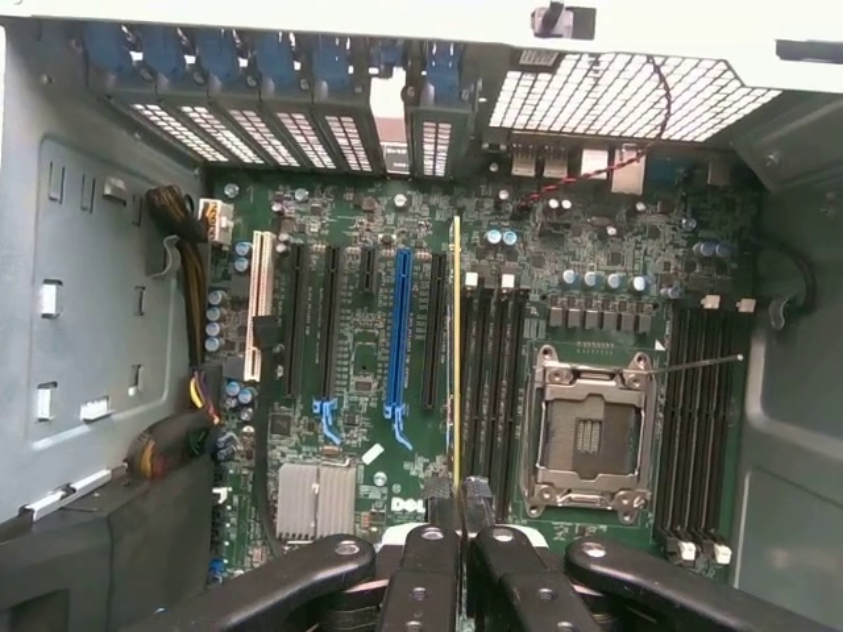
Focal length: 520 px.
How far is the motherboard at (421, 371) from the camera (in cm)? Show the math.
Real size ≈ 30.9 cm
Opposite edges: (224, 373), (743, 370)
Size in the image = √((743 - 224)² + (373 - 370)²) = 519 px
Distance = focal length · real size / size in the image = 520 · 30.9 / 519 = 31.0 cm
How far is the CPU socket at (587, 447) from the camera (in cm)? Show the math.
Real size ≈ 8.3 cm
Opposite edges: (583, 507), (593, 366)
Size in the image = √((593 - 583)² + (507 - 366)²) = 141 px
Distance = focal length · real size / size in the image = 520 · 8.3 / 141 = 30.6 cm
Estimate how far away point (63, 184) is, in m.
0.192
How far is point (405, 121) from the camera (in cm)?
21.5
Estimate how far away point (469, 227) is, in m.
0.307
